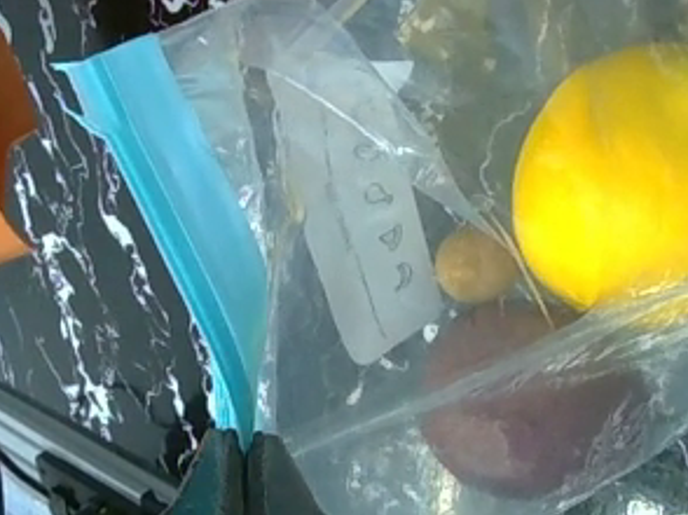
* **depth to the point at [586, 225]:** 242 millimetres
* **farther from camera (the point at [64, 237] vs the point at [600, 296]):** the point at [64, 237]
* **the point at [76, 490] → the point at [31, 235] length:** 218 millimetres
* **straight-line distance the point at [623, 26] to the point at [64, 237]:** 386 millimetres
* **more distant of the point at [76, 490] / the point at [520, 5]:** the point at [76, 490]
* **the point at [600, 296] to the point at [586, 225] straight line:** 20 millimetres
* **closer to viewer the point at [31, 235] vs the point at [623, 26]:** the point at [623, 26]
